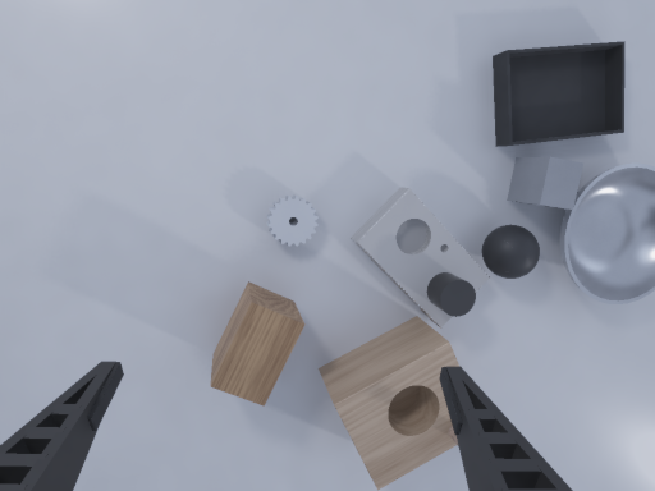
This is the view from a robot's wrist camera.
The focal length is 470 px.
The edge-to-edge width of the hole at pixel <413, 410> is 3.6cm.
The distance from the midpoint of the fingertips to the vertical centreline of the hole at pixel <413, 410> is 14.2cm.
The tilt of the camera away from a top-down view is 15 degrees.
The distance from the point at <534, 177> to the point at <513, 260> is 6.1cm.
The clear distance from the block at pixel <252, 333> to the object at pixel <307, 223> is 3.6cm.
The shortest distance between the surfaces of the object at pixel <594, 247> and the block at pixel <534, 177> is 0.7cm.
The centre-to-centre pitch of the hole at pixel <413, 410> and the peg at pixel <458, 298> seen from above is 7.9cm.
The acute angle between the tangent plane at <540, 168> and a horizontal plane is 89 degrees.
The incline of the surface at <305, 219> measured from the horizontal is 1 degree.
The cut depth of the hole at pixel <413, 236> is 0.8cm.
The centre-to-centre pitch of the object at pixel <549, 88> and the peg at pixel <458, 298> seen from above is 16.6cm.
